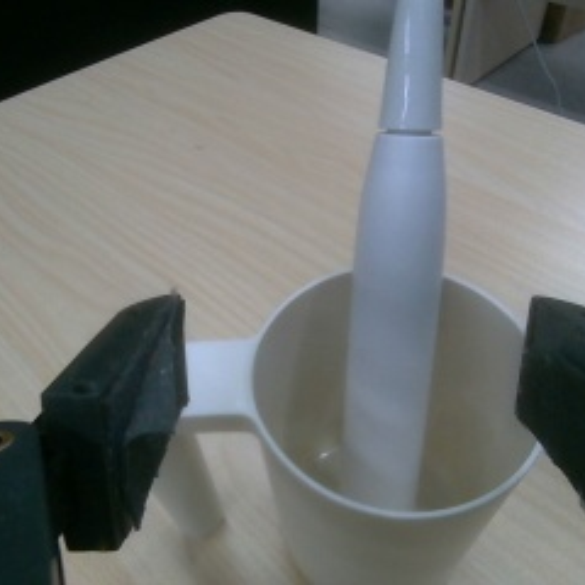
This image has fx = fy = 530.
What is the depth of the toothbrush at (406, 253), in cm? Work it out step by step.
True span ≈ 2.2 cm
Edge pixels: (357, 249), (442, 257)
Span in pixels = √((442 - 357)² + (257 - 249)²) = 85 px
Distance = focal length × true span / span in pixels = 530 × 2.2 / 85 = 13.7 cm
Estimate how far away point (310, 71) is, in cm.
46.3
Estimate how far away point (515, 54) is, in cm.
193.0
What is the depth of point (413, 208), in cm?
13.0
